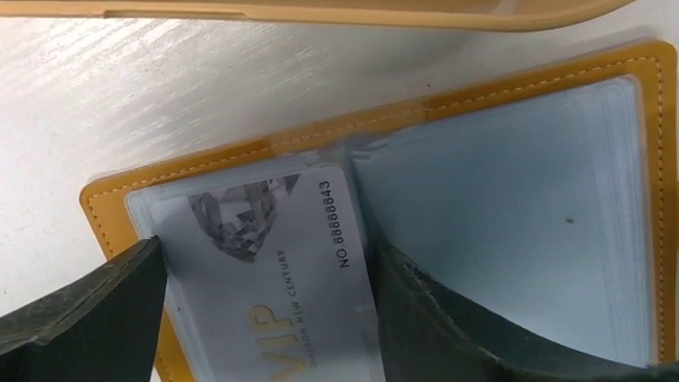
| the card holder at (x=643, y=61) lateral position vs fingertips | 9.2 cm right |
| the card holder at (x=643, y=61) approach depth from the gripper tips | 2.5 cm |
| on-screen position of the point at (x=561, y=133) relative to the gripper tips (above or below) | above |
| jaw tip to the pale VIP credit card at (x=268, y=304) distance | 1.5 cm |
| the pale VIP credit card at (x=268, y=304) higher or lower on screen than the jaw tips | lower |
